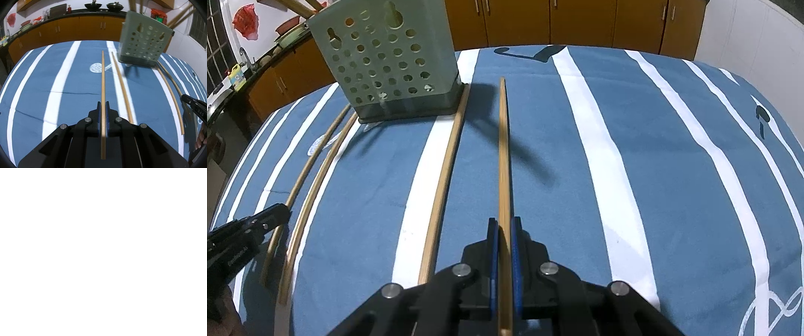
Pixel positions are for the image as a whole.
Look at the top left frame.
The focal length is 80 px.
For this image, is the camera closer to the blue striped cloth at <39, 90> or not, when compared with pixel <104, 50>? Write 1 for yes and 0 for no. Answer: 1
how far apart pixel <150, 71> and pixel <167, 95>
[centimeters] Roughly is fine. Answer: 9 centimeters
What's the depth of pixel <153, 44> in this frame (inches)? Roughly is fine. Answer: 6 inches
